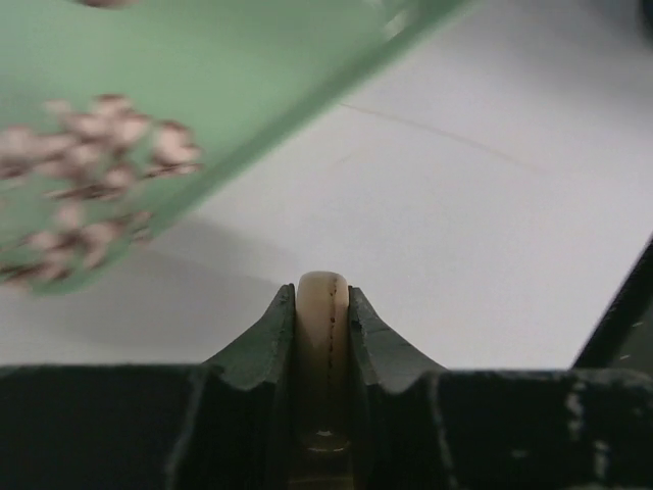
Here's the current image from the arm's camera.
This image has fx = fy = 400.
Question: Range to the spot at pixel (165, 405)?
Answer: That's 3.4 centimetres.

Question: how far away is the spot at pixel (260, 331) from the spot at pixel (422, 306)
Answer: They're about 18.5 centimetres apart.

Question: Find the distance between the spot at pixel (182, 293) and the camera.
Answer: Depth: 24.6 centimetres.

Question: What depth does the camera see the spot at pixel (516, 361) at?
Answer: 29.3 centimetres or so.

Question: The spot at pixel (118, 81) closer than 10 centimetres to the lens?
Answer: No

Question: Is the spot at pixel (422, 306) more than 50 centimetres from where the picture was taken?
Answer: No

